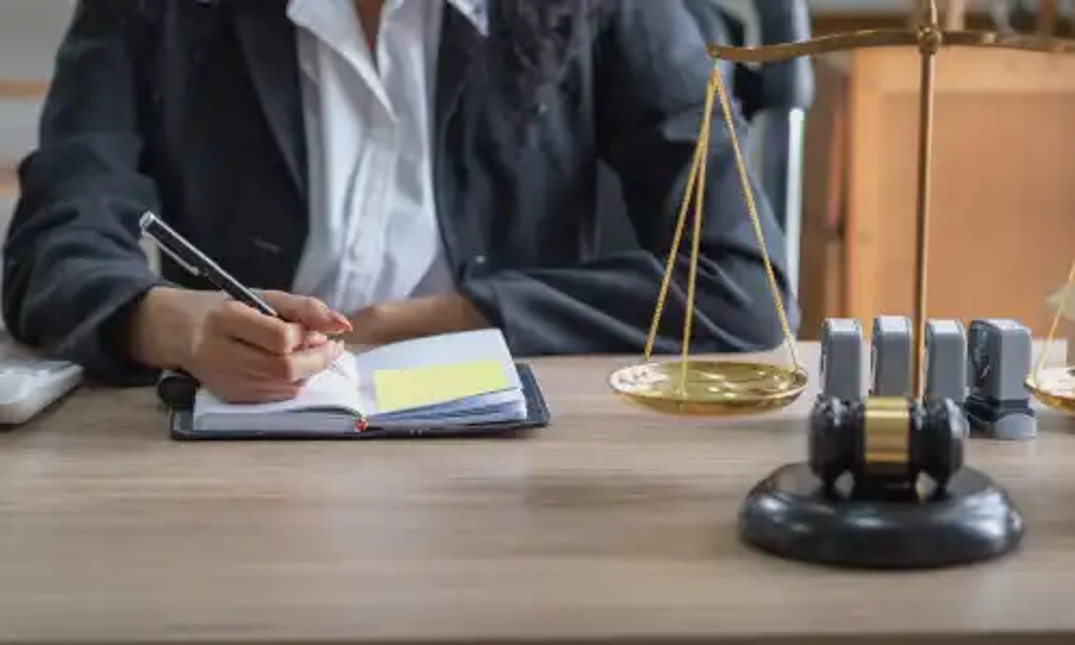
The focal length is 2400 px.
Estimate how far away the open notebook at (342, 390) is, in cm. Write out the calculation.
Endpoints: (193, 407), (517, 373)
Actual size ≈ 18.0 cm
Size in pixels = √((517 - 193)² + (407 - 373)²) = 326 px
Distance = focal length · actual size / size in pixels = 2400 · 18.0 / 326 = 132.5 cm
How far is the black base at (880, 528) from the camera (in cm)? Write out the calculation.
Endpoints: (739, 512), (1022, 519)
Actual size ≈ 12.5 cm
Size in pixels = √((1022 - 739)² + (519 - 512)²) = 283 px
Distance = focal length · actual size / size in pixels = 2400 · 12.5 / 283 = 106.0 cm
